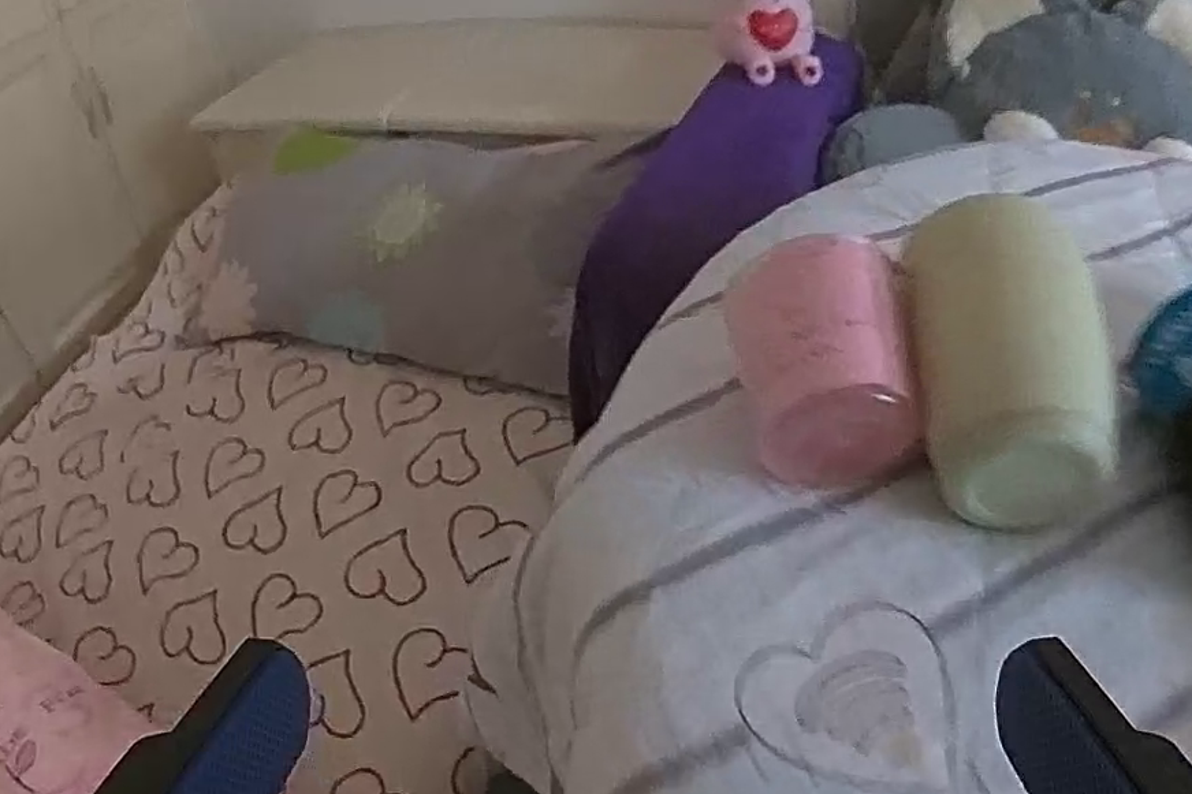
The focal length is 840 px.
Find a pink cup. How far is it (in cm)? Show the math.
Location: (814, 316)
Edge pixels: (800, 240), (846, 486)
Apparent size = √((846 − 800)² + (486 − 240)²) = 250 px
Real size ≈ 8.8 cm
Depth = focal length × real size / apparent size = 840 × 8.8 / 250 = 29.6 cm
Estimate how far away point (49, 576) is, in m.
0.83
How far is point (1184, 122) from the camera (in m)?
0.80
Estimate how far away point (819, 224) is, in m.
0.42
